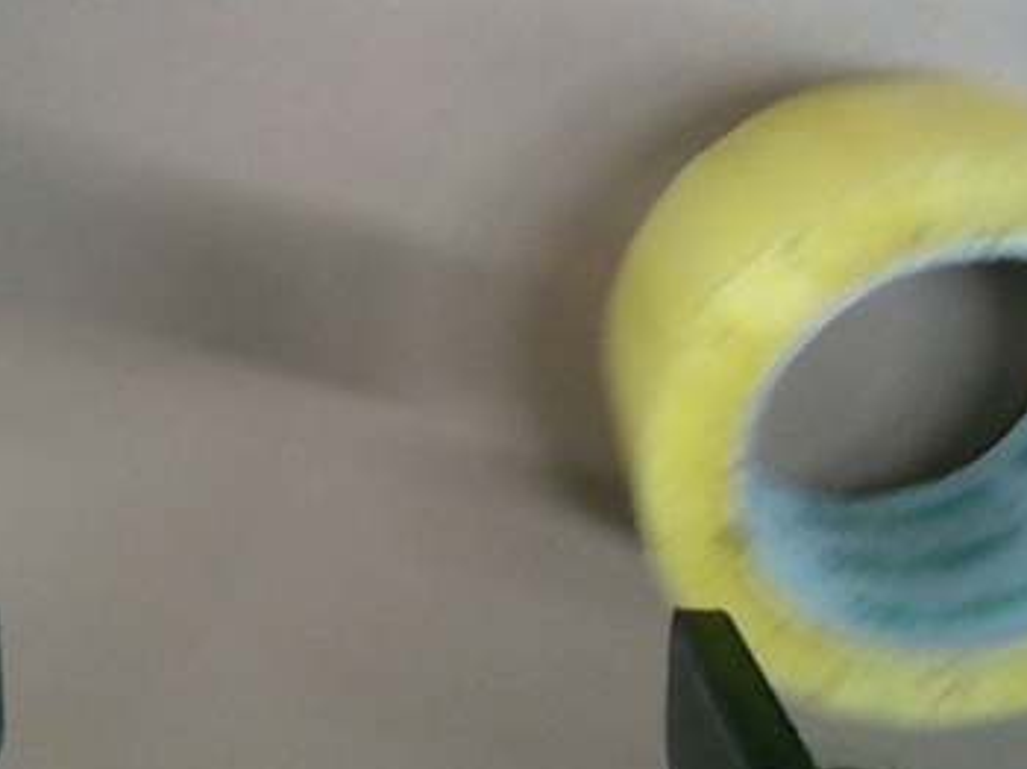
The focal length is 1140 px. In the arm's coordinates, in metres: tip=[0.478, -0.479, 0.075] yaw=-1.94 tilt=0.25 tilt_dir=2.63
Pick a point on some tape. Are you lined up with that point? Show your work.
Tape: pixel (972, 400)
Going straight down, the gripper lands at: (371, 410)
Offset right in the image ~ 0.122 m
Offset up in the image ~ 0.003 m
Image right, in the arm's axes = (cos(yaw), sin(yaw)) = (cos(-1.94), sin(-1.94)) = (-0.361, -0.933)
Image up, in the arm's axes = (-sin(yaw), cos(yaw)) = (0.933, -0.361)
Move = offset right * image right + offset up * image up = 0.122 * (-0.361, -0.933) + 0.003 * (0.933, -0.361) = (-0.041, -0.115) m
New position = tip + move = (0.478, -0.479) + (-0.041, -0.115) = (0.437, -0.594) m
Length of the move = sqrt((-0.041)**2 + (-0.115)**2) = 0.122 m
Lined up (within 0.02 m)? 0.122 >= 0.02, so no
